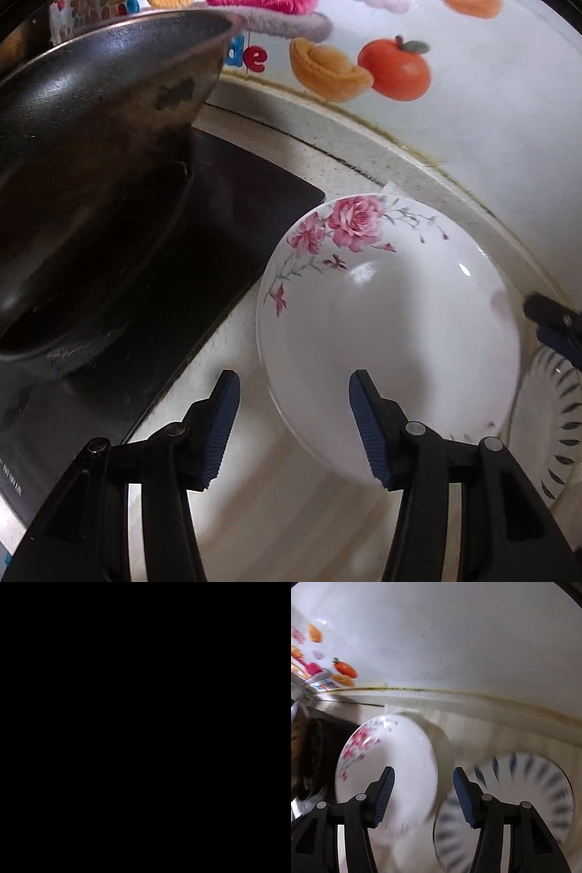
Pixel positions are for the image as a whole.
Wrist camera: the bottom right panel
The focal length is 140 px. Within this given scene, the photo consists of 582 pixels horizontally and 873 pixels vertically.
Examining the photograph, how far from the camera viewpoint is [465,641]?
10.7 cm

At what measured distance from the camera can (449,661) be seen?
0.454 ft

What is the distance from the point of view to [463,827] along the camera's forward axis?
0.149 meters

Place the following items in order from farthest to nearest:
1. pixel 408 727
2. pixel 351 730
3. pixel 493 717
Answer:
pixel 351 730 → pixel 408 727 → pixel 493 717

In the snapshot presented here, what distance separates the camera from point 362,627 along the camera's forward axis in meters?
0.112

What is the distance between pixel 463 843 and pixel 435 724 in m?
0.187

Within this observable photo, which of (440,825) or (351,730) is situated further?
(351,730)

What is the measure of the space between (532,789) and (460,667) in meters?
0.176

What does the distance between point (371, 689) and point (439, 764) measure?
0.204m

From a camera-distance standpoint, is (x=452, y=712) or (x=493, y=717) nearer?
(x=493, y=717)

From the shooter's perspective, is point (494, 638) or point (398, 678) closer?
point (494, 638)

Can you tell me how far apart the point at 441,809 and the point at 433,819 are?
22 mm

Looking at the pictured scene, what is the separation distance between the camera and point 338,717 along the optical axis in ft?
1.139

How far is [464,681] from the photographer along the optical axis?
161 millimetres

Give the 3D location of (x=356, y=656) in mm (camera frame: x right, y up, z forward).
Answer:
(-119, 112, 170)

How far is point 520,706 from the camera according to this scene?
15.1 cm

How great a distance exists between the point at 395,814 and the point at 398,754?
102 millimetres

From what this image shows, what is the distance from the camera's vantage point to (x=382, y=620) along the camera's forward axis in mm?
100

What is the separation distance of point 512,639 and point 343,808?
167mm

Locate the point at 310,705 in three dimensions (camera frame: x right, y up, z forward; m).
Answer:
(-0.687, 0.131, 0.530)

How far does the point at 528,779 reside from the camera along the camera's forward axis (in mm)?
147

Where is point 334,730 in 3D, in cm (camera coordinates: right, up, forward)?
(-29.5, -0.6, 32.8)

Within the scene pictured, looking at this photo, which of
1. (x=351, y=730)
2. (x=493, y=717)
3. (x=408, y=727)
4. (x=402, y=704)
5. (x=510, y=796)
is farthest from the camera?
(x=351, y=730)
